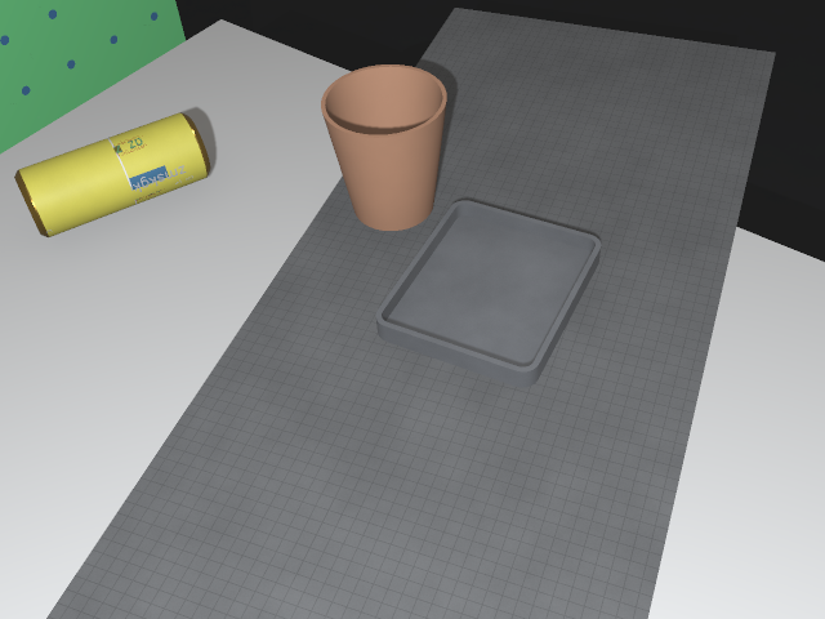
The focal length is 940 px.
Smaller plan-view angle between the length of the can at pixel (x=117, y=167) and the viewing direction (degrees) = 64
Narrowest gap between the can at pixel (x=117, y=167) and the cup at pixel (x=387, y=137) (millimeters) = 109
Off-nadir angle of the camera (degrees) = 43
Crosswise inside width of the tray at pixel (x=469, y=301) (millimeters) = 105
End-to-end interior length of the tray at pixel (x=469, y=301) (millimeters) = 126
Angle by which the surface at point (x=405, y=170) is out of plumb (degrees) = 8
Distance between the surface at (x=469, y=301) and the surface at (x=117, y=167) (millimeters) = 277
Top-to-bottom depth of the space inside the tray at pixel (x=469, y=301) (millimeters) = 12
